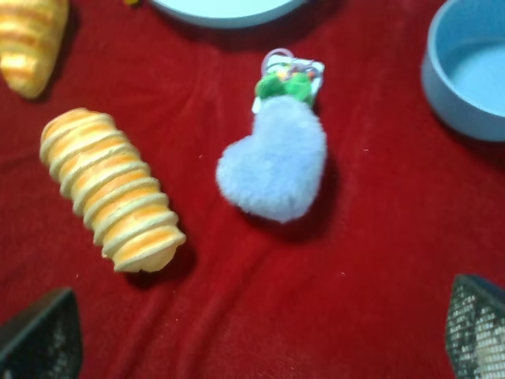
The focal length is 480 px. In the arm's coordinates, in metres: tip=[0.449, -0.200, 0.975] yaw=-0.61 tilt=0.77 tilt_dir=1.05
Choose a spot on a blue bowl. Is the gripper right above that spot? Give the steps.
Blue bowl: at (463, 63)
Going straight down, the gripper lands at: (274, 352)
Offset right in the picture ≈ 0.161 m
Offset up in the picture ≈ 0.224 m
Picture right, in the arm's axes = (cos(yaw), sin(yaw)) = (cos(-0.61), sin(-0.61)) = (0.820, -0.573)
Picture up, in the arm's axes = (-sin(yaw), cos(yaw)) = (0.573, 0.820)
Move = offset right × picture right + offset up × picture up = 0.161 × (0.820, -0.573) + 0.224 × (0.573, 0.820) = (0.260, 0.091) m
Goal = tip + move = (0.449, -0.200) + (0.260, 0.091) = (0.709, -0.109) m
Distance to move = √(0.260² + 0.091²) = 0.275 m
Lined up (within 0.02 m)? 0.275 ≥ 0.02, so no
